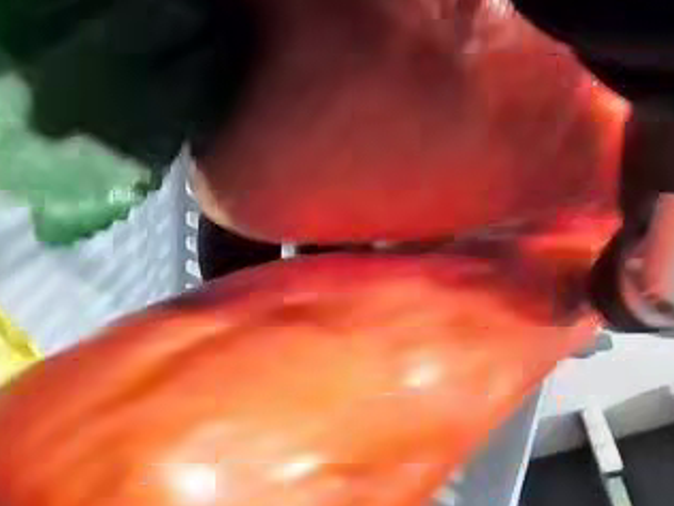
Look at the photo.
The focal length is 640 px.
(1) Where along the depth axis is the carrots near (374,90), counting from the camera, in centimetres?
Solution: 8.5 centimetres.
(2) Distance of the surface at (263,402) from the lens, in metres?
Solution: 0.072 metres.
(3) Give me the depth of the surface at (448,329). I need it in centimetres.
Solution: 8.3 centimetres.
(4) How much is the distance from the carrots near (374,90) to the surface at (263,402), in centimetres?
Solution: 4.2 centimetres.
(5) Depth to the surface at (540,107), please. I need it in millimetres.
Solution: 92 millimetres.
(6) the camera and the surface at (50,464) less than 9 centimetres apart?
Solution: Yep.
